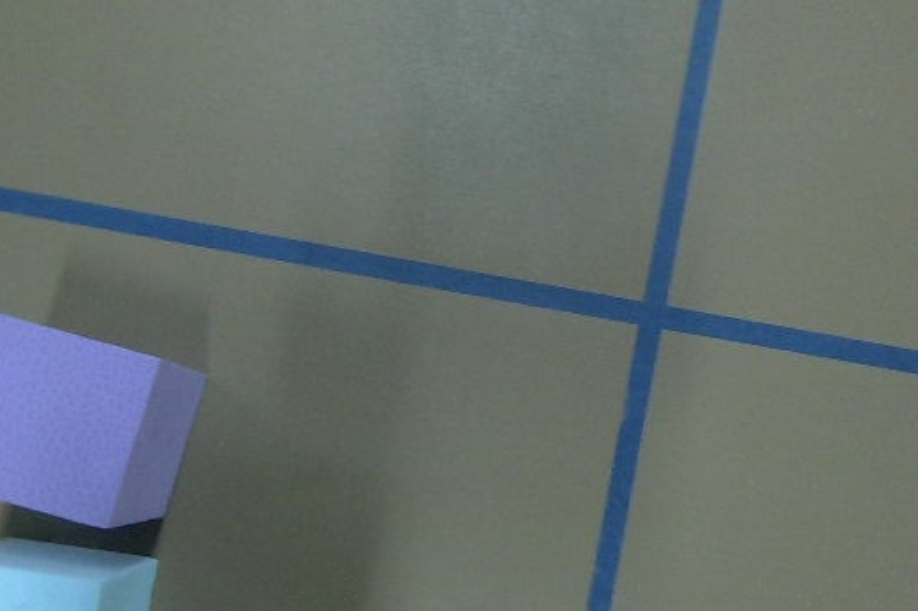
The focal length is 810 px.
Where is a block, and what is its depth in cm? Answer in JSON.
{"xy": [73, 425], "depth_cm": 27.6}
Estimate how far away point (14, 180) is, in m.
0.342
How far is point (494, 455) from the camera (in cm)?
34.1
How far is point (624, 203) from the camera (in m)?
0.349
